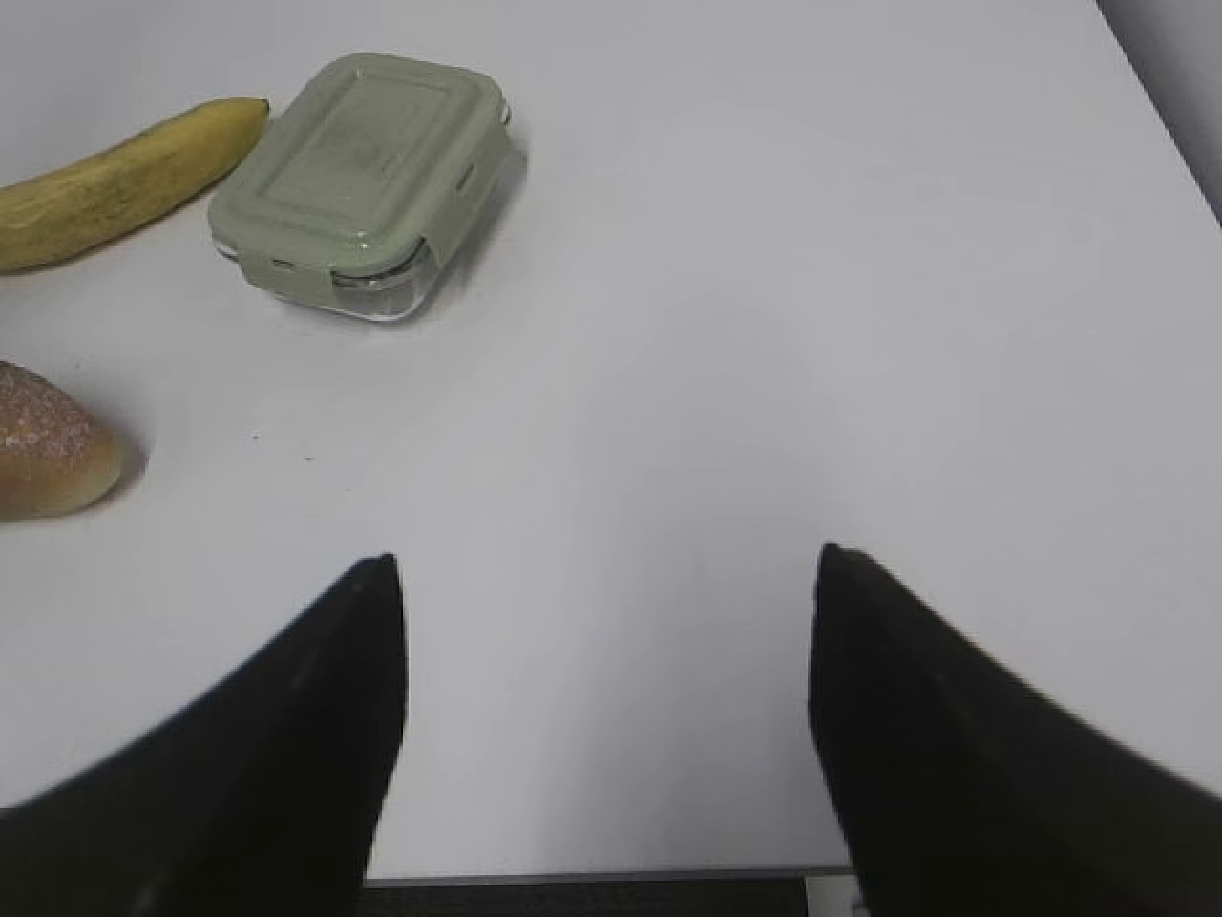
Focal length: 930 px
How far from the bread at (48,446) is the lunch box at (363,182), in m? 0.166 m
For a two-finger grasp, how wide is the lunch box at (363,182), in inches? 4.3 in
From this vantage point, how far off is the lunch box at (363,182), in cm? 41.8 cm
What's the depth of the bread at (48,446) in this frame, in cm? 36.4 cm
